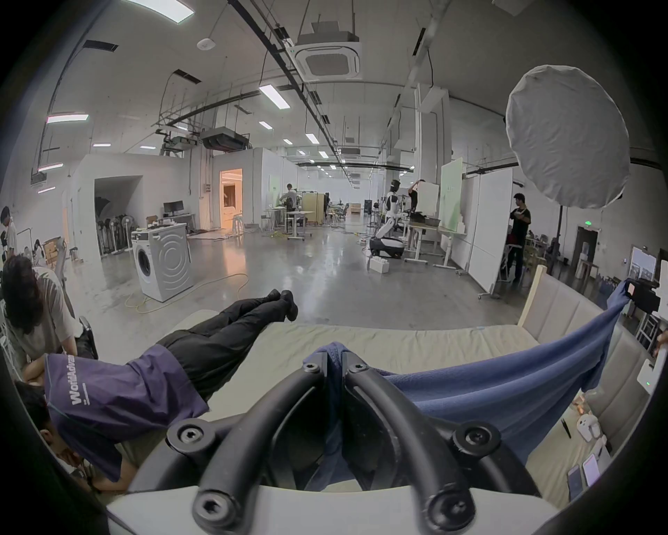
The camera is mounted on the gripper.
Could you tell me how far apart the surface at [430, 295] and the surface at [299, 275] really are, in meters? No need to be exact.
1.86 m
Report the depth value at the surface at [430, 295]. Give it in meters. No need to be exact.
2.37 m
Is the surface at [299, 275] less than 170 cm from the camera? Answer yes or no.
no
